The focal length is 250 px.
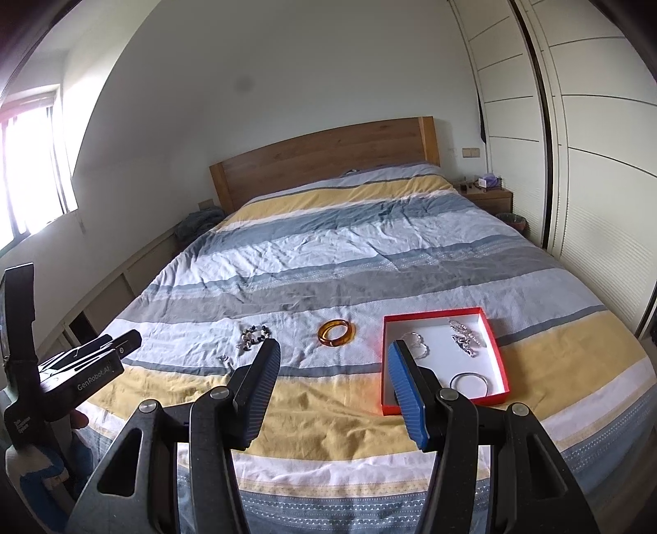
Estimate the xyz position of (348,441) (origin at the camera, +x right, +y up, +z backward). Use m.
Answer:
(0.021, -0.242, -0.324)

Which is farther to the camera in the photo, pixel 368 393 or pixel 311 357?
pixel 311 357

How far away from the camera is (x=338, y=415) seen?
1.222ft

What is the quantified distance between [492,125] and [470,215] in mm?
1270

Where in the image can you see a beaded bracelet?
[255, 333]

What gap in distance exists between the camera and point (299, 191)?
1624 mm

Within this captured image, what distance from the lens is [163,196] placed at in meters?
1.76

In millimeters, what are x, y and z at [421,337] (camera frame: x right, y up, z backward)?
(173, -114, -475)

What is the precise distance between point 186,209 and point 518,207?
284.9 cm

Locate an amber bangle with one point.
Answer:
[336, 332]

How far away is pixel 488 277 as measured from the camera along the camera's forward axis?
0.57m

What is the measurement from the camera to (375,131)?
65.43 inches

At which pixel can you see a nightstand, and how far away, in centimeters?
(489, 196), 153.0 centimeters

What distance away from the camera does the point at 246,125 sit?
170.1cm

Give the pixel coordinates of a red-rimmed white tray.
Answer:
(384, 362)

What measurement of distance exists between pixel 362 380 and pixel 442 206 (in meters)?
1.03

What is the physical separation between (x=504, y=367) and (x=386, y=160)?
177.0 cm

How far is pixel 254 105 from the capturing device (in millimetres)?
1617

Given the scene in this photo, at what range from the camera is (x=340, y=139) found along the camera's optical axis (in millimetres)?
1711

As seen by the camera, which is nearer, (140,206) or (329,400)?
(329,400)

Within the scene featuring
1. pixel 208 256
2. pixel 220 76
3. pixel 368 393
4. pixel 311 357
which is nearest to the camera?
pixel 368 393
